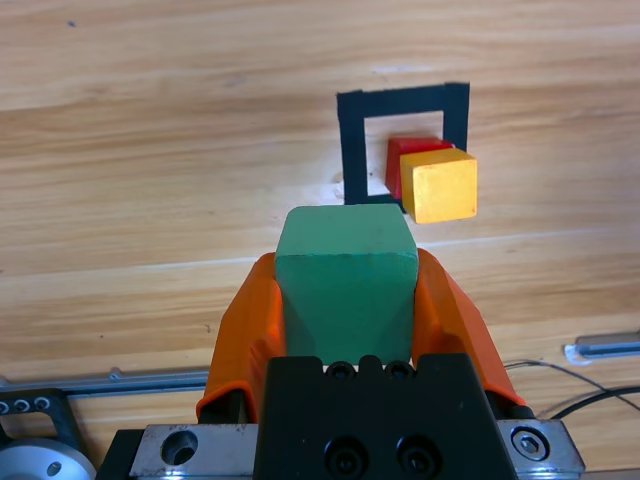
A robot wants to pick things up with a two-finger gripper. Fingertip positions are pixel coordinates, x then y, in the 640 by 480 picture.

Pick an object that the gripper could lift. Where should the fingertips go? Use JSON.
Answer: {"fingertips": [[366, 177], [493, 178]]}

